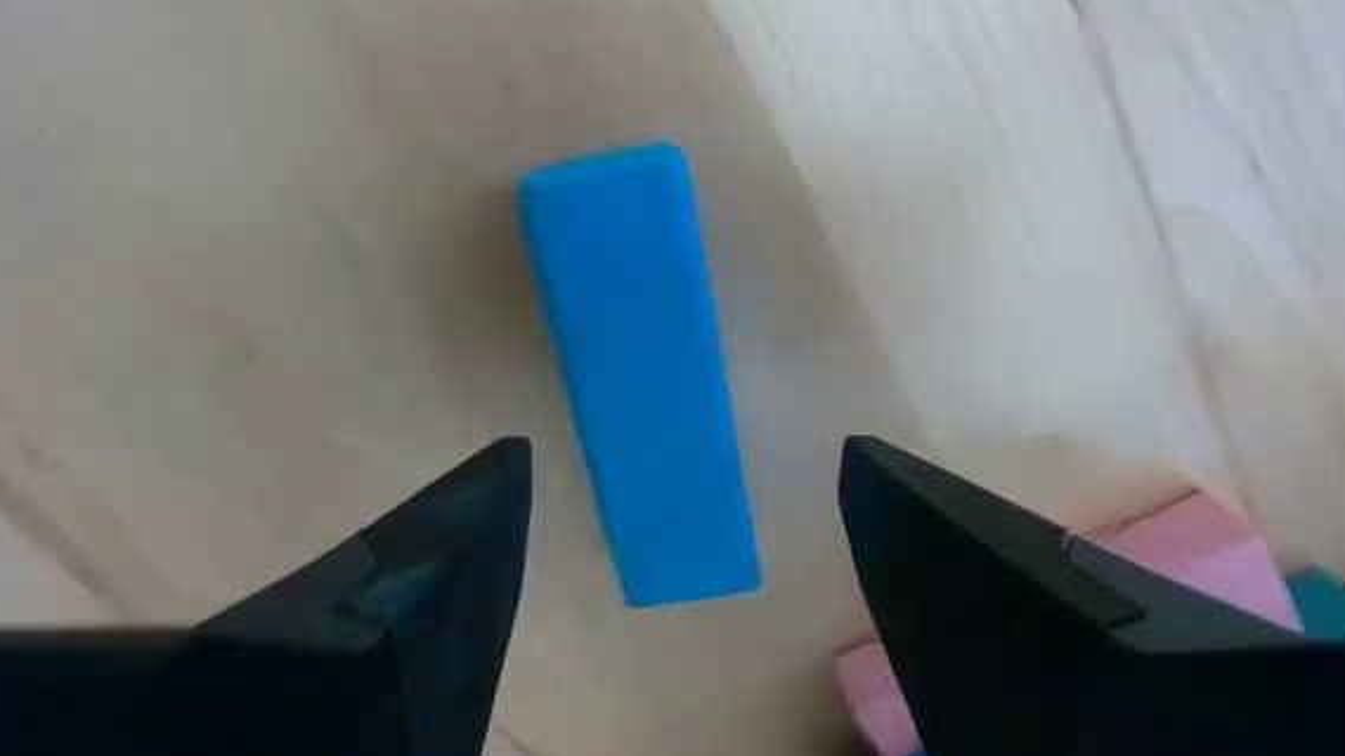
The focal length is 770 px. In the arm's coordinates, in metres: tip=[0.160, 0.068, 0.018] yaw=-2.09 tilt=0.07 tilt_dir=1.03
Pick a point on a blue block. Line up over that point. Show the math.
Blue block: at (641, 369)
Going straight down, the gripper lands at: (694, 434)
Offset right in the image ≈ -0.009 m
Offset up in the image ≈ 0.011 m
Image right, in the arm's axes = (cos(yaw), sin(yaw)) = (cos(-2.09), sin(-2.09)) = (-0.496, -0.868)
Image up, in the arm's axes = (-sin(yaw), cos(yaw)) = (0.868, -0.496)
Move = offset right × image right + offset up × image up = -0.009 × (-0.496, -0.868) + 0.011 × (0.868, -0.496) = (0.014, 0.002) m
Target = tip + move = (0.160, 0.068) + (0.014, 0.002) = (0.174, 0.070) m
Distance to move = √(0.014² + 0.002²) = 0.014 m
Lined up before moving (within 0.02 m)? 0.014 < 0.02, so yes
